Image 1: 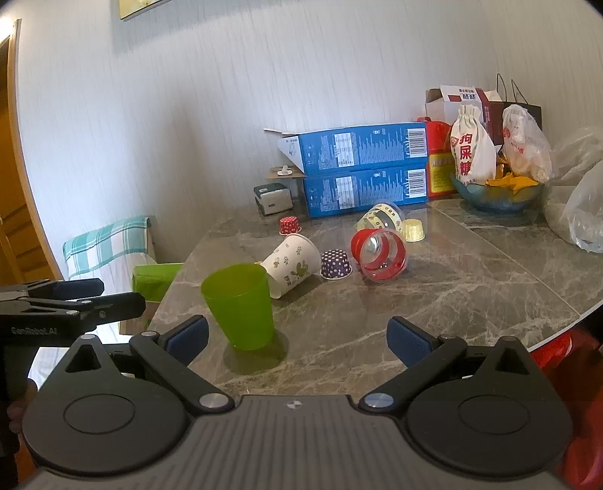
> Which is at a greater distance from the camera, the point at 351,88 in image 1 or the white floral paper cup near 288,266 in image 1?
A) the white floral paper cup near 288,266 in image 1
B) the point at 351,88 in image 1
B
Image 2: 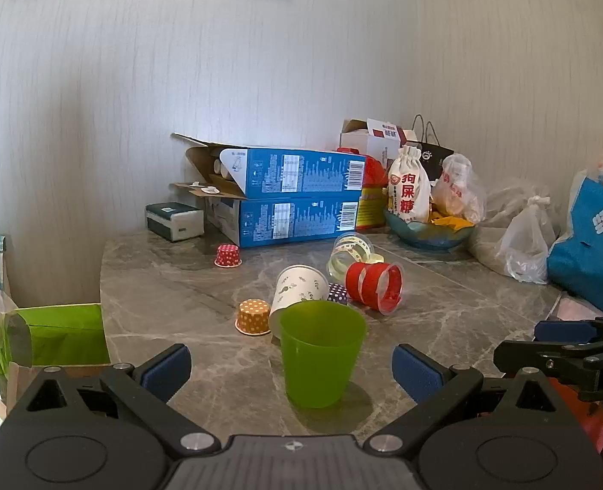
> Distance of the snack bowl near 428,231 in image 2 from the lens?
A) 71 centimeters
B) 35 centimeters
A
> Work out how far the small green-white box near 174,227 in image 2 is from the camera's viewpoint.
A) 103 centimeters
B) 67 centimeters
B
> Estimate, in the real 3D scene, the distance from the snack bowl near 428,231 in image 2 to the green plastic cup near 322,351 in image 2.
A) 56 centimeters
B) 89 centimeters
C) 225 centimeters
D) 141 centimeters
A
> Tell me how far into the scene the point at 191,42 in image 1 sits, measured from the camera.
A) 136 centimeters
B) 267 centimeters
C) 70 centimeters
C
